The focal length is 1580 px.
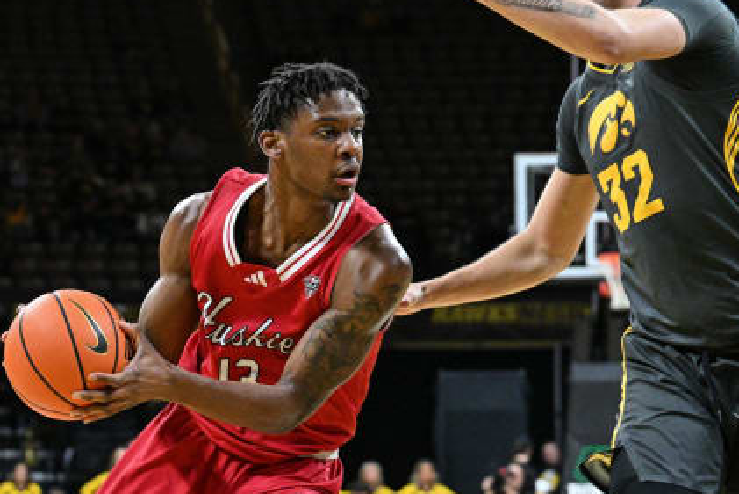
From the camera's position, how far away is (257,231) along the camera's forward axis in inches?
180

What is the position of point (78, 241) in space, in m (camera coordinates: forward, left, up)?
(21.10, 3.89, 0.07)

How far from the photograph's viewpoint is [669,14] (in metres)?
3.65

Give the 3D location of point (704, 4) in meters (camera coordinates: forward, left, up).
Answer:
(3.77, -0.80, 0.57)

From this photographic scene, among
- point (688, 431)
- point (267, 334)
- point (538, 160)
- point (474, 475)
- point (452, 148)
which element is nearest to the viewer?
point (688, 431)

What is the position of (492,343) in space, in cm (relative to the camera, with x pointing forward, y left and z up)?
(2095, -162, -127)

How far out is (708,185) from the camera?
3894mm

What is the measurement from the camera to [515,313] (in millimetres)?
19823

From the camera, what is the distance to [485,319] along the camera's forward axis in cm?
1993

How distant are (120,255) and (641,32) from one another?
58.0 ft

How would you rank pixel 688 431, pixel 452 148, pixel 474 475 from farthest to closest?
pixel 452 148 > pixel 474 475 > pixel 688 431

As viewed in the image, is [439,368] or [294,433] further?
[439,368]

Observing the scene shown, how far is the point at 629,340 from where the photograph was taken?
4.12m

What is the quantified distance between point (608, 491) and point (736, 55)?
1.11 metres

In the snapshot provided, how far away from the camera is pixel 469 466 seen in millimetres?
19355

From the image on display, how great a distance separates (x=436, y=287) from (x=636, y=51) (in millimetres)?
1435

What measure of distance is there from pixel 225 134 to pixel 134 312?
218 inches

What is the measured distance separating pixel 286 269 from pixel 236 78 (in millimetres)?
21402

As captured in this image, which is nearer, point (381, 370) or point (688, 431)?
point (688, 431)

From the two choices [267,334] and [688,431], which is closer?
[688,431]

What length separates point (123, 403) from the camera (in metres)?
4.01

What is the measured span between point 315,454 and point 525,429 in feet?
46.6

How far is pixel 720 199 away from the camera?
389 centimetres
